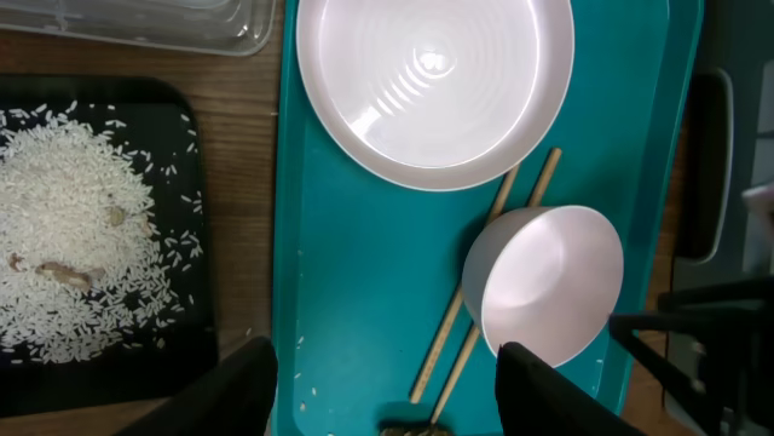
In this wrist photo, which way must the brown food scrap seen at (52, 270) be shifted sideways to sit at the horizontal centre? Right
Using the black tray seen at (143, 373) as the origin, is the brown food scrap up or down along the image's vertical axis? Up
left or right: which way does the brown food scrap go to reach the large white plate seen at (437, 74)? Right
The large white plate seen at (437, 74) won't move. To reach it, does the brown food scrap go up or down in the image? Up
